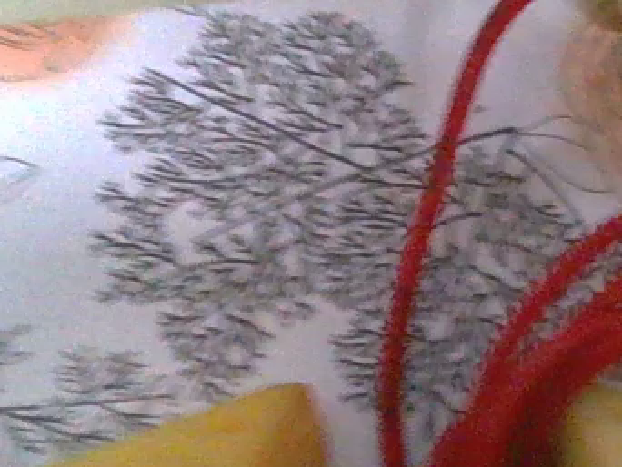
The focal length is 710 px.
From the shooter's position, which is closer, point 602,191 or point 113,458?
point 113,458

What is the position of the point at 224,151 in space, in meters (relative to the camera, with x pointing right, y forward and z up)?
(-0.013, 0.108, 0.012)

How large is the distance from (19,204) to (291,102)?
0.04 metres

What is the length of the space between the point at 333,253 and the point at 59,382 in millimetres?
40

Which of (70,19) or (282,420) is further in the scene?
(70,19)

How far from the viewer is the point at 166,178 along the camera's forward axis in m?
0.11

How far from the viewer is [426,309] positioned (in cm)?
10.0

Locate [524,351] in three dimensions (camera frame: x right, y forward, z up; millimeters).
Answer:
(29, 96, -16)

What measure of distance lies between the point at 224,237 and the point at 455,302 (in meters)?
0.03

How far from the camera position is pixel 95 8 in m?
0.11

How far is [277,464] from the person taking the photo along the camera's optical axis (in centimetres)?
8.1

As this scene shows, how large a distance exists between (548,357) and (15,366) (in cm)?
7.1

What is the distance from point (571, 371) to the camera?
8.2 cm

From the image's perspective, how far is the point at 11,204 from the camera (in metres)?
0.11

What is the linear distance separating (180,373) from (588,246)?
0.195 ft

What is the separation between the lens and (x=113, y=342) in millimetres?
103

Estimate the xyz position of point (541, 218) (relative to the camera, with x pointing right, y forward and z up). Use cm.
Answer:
(3.4, 10.1, 0.2)

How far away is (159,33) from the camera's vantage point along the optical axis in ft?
0.37

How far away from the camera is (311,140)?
107 mm

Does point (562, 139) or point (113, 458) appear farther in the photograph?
point (562, 139)

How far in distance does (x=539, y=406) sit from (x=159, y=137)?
6.6 cm
